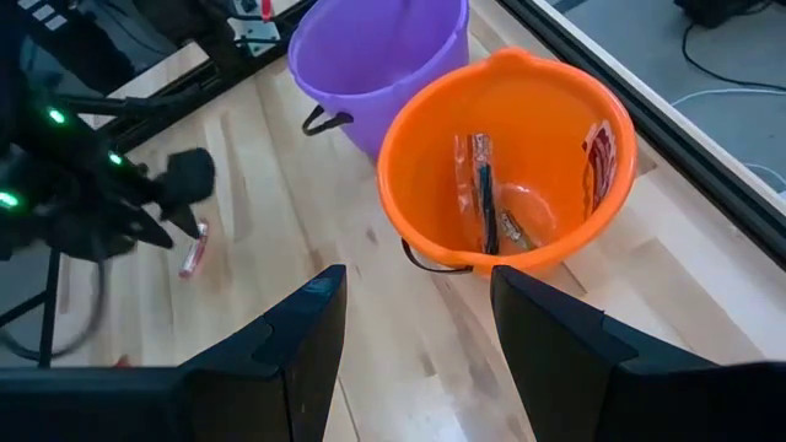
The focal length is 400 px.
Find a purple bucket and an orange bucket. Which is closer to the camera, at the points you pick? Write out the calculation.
Purple bucket: at (375, 48), depth ≈ 46.8 cm
Orange bucket: at (522, 98), depth ≈ 31.2 cm
Comparison: 31.2 < 46.8
Closer to the camera: orange bucket
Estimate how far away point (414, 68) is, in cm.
48.4
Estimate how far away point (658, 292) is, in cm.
31.6
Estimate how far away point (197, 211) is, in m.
0.534
